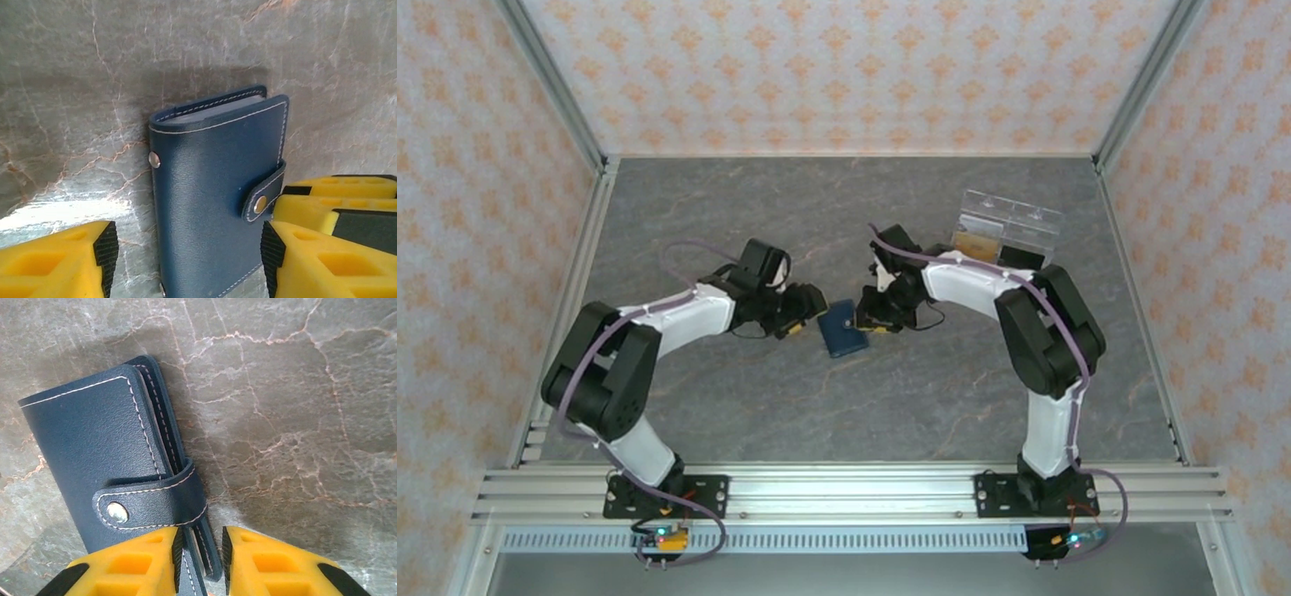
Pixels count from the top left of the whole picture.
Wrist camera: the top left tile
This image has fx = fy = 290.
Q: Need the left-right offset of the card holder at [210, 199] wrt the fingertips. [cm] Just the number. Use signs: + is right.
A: +1.0
